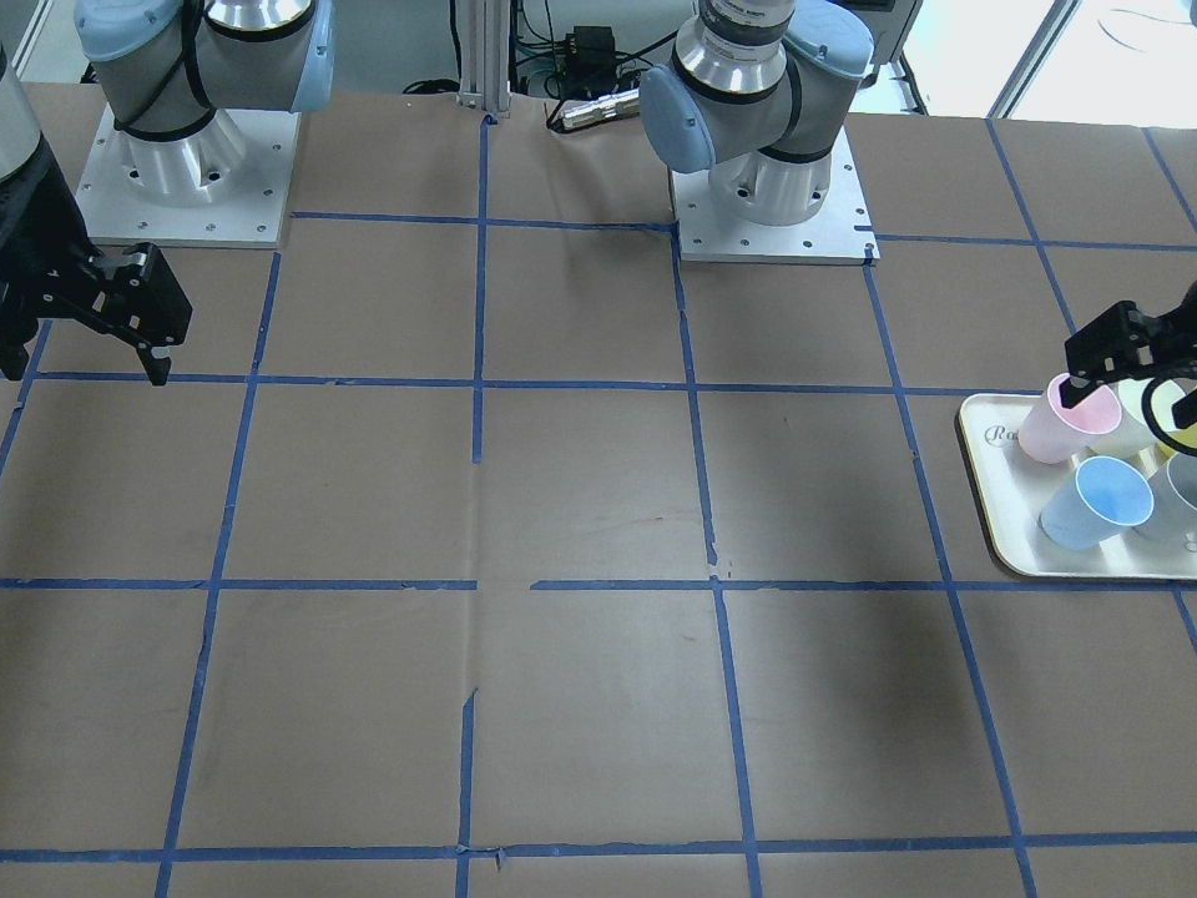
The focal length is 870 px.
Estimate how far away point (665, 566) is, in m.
0.870
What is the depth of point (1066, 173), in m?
1.187
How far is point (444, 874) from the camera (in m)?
0.723
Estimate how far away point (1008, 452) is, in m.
0.951
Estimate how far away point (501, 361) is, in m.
0.987
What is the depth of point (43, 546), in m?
0.852
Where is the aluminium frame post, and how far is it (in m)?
(485, 25), 1.090 m
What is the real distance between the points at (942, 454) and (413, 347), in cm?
59.9
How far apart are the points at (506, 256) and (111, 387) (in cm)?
47.4
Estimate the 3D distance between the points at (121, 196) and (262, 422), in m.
0.376
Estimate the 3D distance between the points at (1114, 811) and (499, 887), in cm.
54.7
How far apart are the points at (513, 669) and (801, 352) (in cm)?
50.3
